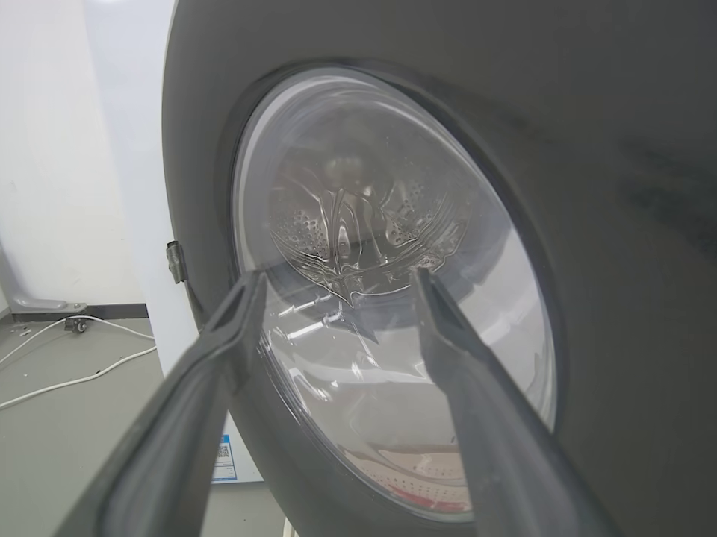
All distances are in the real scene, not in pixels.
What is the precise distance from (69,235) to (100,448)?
62.9 centimetres

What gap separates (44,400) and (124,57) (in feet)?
2.871

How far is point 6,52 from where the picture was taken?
2.596 feet

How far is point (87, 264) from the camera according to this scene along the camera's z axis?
1.056m

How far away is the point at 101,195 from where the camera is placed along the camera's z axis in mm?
970

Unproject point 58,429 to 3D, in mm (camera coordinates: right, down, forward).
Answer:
(-638, 346, 749)

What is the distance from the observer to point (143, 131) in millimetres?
368

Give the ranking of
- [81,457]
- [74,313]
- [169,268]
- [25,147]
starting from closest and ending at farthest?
[169,268] → [81,457] → [25,147] → [74,313]

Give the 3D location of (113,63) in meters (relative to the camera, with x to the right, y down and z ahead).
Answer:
(-0.239, -0.200, 0.338)

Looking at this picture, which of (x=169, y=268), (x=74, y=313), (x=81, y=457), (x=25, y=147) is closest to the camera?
(x=169, y=268)

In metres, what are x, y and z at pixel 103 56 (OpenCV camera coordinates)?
(-0.247, -0.206, 0.334)

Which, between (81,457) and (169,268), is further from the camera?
(81,457)

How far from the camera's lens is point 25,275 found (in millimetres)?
1049

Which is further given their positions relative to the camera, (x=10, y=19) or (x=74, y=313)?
(x=74, y=313)

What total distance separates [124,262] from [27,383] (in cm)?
38.3

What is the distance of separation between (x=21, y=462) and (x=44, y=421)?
10.6 centimetres

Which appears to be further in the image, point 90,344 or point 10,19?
point 90,344

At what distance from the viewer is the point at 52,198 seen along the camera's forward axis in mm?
959

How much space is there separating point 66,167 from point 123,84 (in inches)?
31.47

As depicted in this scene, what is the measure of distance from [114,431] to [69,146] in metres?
0.719

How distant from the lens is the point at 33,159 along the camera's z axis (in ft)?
2.977

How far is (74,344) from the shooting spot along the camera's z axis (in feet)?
3.336

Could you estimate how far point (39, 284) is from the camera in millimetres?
1068
